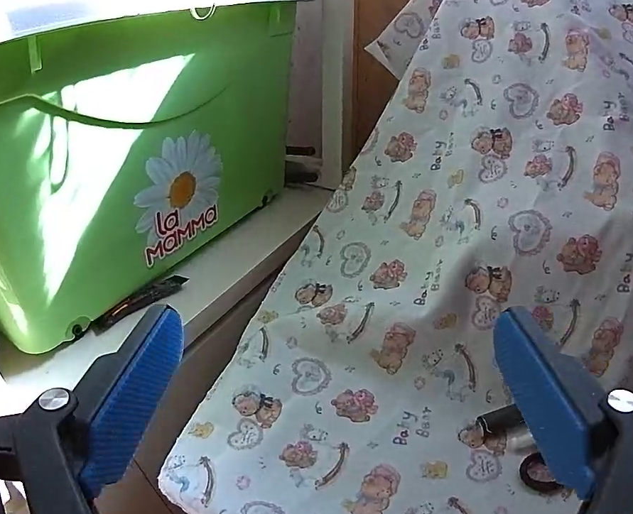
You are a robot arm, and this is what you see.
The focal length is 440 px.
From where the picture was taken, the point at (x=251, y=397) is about 320 millimetres away.
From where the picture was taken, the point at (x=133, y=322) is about 366 millimetres away.
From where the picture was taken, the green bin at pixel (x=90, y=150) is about 279 millimetres away.
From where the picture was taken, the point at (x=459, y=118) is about 377 millimetres away.
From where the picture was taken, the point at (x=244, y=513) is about 243 millimetres away.
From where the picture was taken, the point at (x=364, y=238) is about 408 millimetres away.
